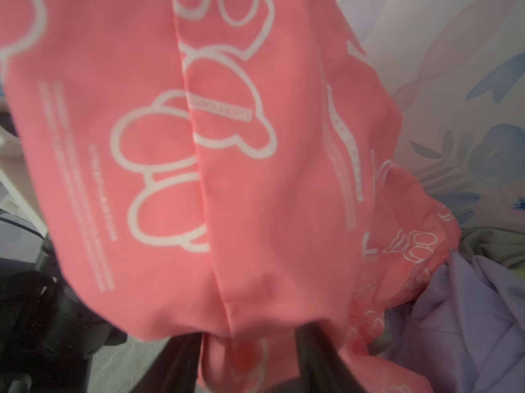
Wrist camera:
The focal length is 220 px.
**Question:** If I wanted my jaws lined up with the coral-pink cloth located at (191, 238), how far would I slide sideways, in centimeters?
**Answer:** It comes to 1.7 cm to the left.

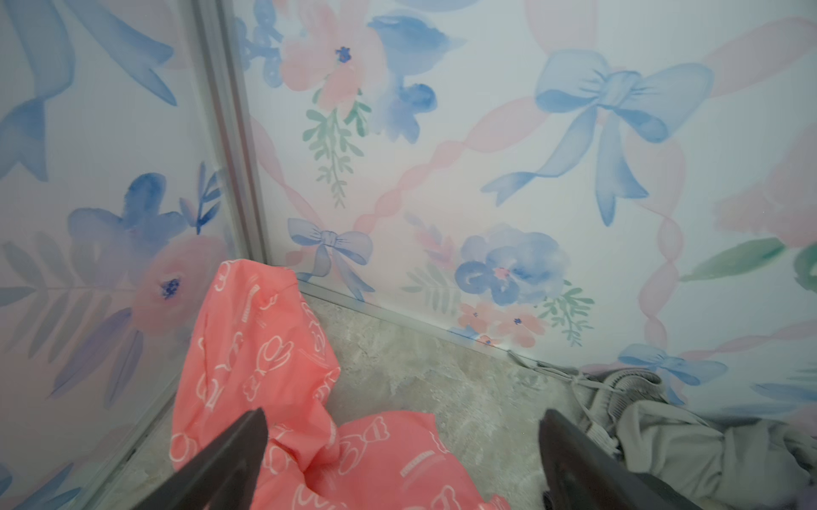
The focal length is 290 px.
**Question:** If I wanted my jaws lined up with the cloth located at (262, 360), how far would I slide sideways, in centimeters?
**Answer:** It comes to 14.4 cm to the left.

